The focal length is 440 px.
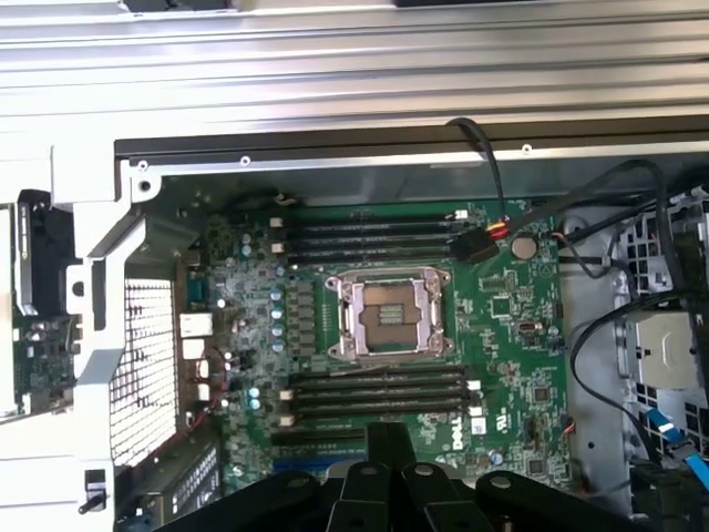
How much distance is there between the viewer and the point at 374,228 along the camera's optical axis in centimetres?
36.1

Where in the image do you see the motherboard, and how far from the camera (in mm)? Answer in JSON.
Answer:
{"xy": [521, 333], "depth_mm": 358}

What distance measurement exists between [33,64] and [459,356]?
454 mm

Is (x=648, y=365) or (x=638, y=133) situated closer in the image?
(x=638, y=133)

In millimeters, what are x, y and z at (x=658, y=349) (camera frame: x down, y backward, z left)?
(54, -295, -209)

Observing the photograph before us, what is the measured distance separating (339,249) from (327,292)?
0.119 feet

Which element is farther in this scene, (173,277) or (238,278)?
(238,278)

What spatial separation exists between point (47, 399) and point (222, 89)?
0.285 meters

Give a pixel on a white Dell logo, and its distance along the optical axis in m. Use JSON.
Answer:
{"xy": [456, 432], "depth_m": 0.355}

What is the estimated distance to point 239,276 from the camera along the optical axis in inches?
14.23

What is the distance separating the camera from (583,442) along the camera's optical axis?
35.7 centimetres

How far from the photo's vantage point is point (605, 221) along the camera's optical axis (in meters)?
0.358

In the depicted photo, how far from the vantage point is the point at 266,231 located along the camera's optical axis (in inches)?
14.27

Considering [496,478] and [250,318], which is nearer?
[496,478]

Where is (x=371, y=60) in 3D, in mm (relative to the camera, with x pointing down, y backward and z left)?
(-187, -385, -16)

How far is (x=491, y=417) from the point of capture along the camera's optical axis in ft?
1.168

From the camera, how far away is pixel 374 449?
0.416 ft

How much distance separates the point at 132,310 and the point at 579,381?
0.339m

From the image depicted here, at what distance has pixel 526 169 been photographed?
240mm
